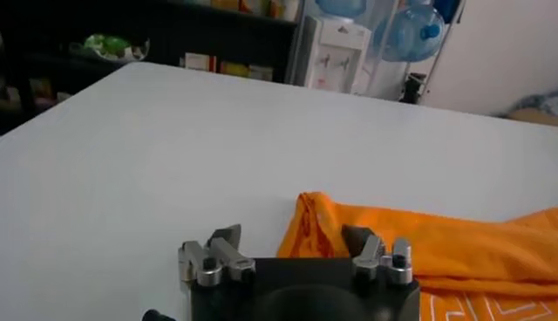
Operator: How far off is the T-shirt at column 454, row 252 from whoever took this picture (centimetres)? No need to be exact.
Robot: about 25 cm
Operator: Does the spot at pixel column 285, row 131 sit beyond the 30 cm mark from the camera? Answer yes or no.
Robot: yes
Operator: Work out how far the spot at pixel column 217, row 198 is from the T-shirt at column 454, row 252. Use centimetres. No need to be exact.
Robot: about 22 cm
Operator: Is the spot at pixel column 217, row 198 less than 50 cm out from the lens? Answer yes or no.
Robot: yes
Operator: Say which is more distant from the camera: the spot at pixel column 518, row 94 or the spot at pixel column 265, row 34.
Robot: the spot at pixel column 518, row 94
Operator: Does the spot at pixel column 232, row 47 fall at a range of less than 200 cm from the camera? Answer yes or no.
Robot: yes
